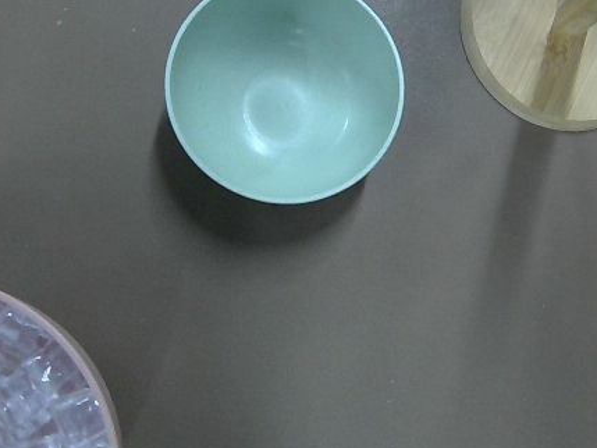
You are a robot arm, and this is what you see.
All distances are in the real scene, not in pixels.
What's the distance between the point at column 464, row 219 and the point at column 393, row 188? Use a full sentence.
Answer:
The Euclidean distance from the point at column 464, row 219 to the point at column 393, row 188 measures 5.1 cm.
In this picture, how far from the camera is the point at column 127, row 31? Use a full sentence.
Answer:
The distance from the camera to the point at column 127, row 31 is 41.4 cm.
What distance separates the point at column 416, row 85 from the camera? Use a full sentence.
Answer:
From the viewpoint of this photo, the point at column 416, row 85 is 42.0 cm away.
